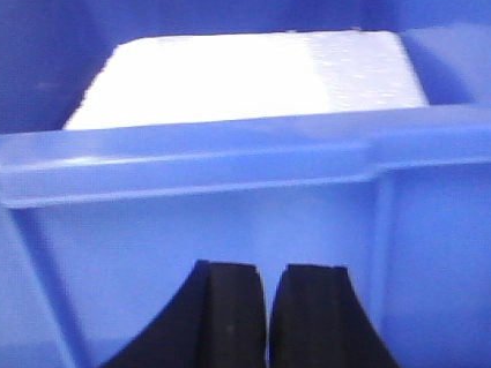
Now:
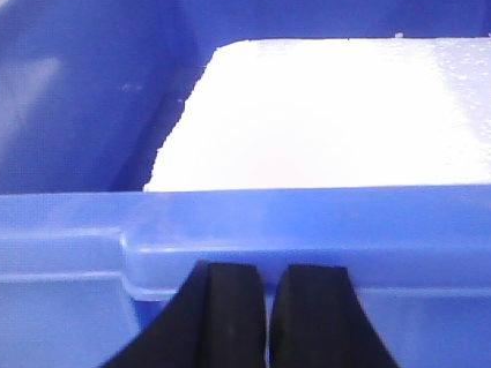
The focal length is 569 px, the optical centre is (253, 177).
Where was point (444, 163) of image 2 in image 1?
hidden
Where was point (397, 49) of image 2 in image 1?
[279, 41]
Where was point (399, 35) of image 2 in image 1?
[290, 30]
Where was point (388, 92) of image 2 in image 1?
[266, 78]
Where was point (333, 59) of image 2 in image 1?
[222, 51]
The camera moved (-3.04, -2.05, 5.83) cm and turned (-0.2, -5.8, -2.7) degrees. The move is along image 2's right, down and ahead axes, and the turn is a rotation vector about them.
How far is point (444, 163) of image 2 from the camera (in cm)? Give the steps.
Match in image 1: hidden, so can't triangulate
Estimated depth: about 29.7 cm
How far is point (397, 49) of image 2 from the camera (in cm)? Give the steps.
Match in image 1: (279, 41)
Lens distortion: small
Corrected for the turn = (279, 41) rotated by (0.2, 5.8, 2.7) degrees = (344, 40)
Disparity in x = 344 - 397 = -53 px
Pixels from centre = 344 - 253 = 91 px
Depth = (focal length * move right - pixels from centre * move ahead) / disparity = (569 * (-3.04) - 91 * 5.83) / (-53) = (-1729.76 - 530.53) / (-53) = -2260.29 / (-53) = 42.6 cm
